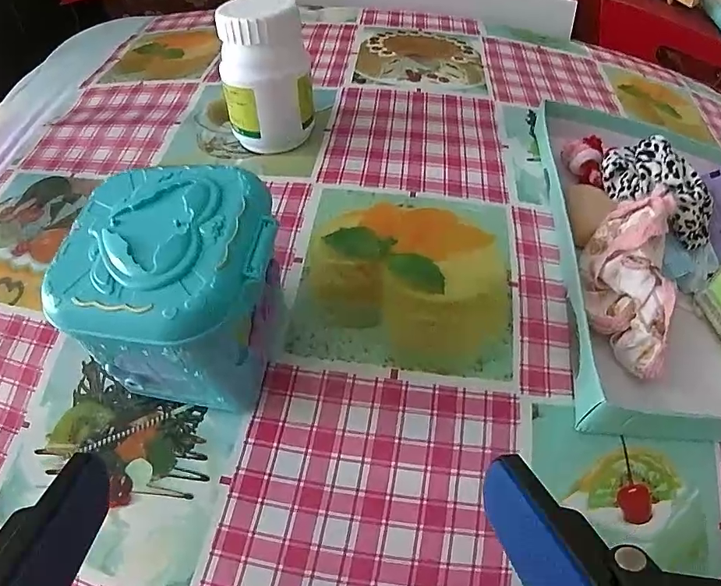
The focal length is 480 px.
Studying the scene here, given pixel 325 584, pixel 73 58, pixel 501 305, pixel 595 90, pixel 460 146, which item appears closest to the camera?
pixel 325 584

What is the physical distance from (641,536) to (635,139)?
0.283 m

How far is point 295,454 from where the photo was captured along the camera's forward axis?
7.85 inches

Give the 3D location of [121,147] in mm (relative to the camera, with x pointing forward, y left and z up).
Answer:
(326, 180, 116)

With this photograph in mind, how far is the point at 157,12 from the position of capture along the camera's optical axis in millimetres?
650

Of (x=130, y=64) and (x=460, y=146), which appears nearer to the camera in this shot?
(x=460, y=146)

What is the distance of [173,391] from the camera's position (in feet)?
0.634

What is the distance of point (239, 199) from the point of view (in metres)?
0.169

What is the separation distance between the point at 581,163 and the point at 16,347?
0.366 metres

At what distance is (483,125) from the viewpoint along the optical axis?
1.120 ft

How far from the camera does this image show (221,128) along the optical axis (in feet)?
1.112

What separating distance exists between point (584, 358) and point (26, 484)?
0.272m

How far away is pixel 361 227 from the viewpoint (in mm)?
275

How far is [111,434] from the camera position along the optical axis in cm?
20.1

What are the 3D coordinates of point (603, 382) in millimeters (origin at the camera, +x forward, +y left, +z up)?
(216, -123, -42)

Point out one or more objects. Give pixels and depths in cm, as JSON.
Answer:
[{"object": "teal lidded box", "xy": [161, 280], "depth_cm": 14.5}, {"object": "white bottle", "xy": [266, 75], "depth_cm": 26.7}]

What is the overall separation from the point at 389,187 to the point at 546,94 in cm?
19.6

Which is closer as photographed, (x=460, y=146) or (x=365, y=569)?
(x=365, y=569)
